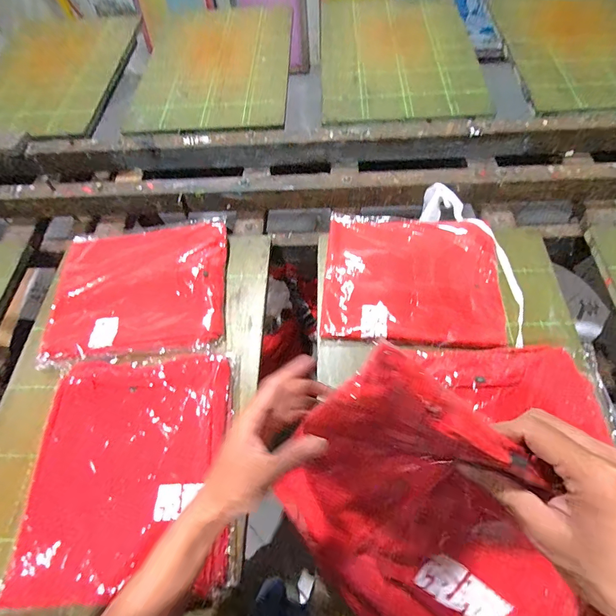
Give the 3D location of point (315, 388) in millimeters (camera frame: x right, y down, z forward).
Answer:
(7, 83, 390)

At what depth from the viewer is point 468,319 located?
0.587 metres

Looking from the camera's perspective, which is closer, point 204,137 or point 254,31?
point 204,137

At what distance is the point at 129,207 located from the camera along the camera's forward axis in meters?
0.791

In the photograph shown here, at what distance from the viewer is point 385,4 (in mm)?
1168

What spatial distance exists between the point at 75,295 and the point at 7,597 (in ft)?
1.360

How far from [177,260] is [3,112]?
2.564ft

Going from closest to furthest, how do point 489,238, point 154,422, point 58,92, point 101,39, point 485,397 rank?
point 485,397 → point 154,422 → point 489,238 → point 58,92 → point 101,39

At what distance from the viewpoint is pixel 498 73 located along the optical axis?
0.958 metres

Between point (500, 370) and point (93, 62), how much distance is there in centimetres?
132.2

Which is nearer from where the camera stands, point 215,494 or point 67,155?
point 215,494

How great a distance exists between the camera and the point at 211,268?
645 mm

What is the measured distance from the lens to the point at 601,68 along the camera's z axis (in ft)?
2.874

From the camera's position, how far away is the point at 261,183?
73.0 cm

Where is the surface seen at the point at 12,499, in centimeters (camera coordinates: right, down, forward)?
(-40.2, 26.0, 51.2)

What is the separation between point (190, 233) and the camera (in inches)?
27.48

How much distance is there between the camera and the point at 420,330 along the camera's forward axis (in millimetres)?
590

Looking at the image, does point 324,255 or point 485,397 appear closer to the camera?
point 485,397

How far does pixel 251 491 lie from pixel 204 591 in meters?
0.203

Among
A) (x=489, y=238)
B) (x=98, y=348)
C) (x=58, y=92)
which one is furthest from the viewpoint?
(x=58, y=92)

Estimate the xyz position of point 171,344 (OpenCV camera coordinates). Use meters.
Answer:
(-0.217, 0.058, 0.599)

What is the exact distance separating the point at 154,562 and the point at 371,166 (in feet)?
2.515

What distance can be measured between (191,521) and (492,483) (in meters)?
0.248
